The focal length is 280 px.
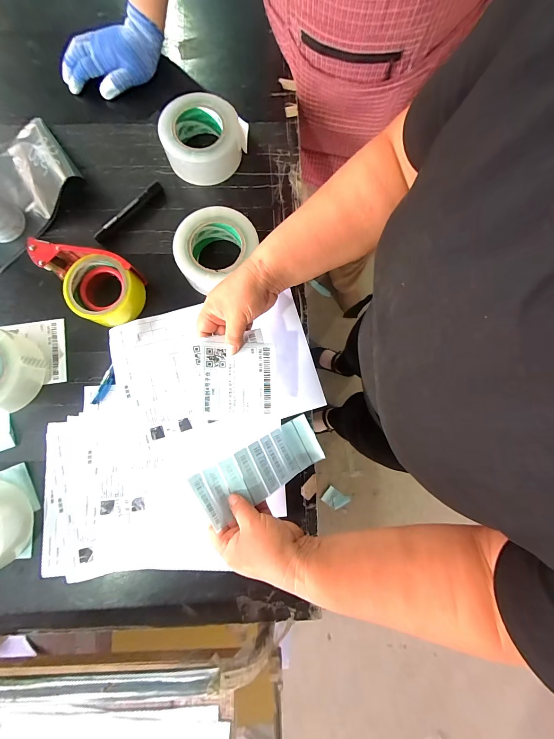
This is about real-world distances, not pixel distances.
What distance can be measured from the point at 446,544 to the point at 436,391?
0.20 metres

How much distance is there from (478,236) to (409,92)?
1.594ft

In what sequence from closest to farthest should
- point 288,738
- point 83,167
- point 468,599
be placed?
1. point 468,599
2. point 83,167
3. point 288,738

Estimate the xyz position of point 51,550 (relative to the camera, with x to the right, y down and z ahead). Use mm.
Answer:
(-327, 262, 412)

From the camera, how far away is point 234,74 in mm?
520

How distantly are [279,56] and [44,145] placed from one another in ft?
1.45

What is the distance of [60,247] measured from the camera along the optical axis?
1.342ft

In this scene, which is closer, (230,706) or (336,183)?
(336,183)

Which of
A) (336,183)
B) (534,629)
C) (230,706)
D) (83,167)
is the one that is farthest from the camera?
(83,167)

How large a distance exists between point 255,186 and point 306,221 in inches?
9.42

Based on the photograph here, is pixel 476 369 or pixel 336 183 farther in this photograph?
pixel 336 183

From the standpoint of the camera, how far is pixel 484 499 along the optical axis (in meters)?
0.18

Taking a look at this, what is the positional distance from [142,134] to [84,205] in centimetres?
16.5

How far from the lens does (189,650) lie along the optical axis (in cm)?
39.7

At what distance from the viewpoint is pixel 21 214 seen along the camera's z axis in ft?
1.54

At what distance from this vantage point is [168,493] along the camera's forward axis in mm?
421

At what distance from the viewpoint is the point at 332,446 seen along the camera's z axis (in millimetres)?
1302

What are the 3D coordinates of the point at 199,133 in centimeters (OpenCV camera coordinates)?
(-13.8, -41.7, 50.4)

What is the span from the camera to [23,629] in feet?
1.29

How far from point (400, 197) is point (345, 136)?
0.38 meters

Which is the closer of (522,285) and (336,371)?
(522,285)

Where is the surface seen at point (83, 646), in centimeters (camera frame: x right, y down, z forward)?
(-26.5, 37.9, 39.0)

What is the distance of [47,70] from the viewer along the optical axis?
21.04 inches
